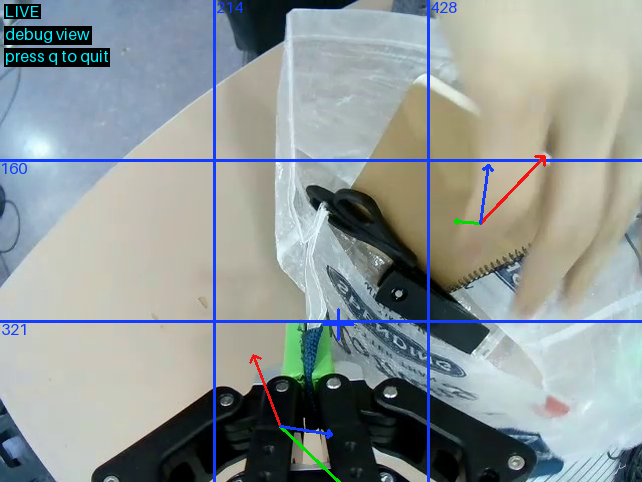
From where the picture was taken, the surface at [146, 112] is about 1.32 metres away.
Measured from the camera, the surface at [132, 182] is 0.36 metres away.
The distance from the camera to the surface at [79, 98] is 1.31 metres.
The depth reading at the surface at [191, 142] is 0.37 metres.
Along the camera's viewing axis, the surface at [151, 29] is 1.33 metres out.
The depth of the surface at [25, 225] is 1.29 metres.
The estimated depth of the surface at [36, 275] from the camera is 0.35 metres.
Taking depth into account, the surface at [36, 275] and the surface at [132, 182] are 0.18 metres apart.
